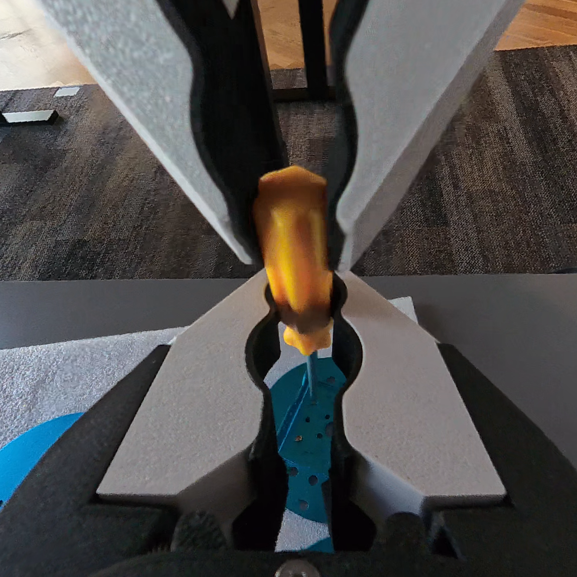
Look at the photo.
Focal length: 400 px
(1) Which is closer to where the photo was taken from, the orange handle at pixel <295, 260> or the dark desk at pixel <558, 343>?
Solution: I'd say the orange handle.
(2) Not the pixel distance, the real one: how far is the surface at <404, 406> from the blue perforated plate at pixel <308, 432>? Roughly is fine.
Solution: 5 inches or so.
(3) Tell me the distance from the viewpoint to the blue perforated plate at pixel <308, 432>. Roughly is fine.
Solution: 8 inches or so.
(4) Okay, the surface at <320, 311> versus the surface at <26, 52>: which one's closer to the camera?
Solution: The surface at <320, 311> is closer.
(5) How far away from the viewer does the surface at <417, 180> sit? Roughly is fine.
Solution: The surface at <417, 180> sits about 51 inches away.
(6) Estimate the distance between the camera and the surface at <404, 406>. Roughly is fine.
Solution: The camera is 3 inches from the surface at <404, 406>.
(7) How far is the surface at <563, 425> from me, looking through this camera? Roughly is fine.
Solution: I'd estimate 7 inches.
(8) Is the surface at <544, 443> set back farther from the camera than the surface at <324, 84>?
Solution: no
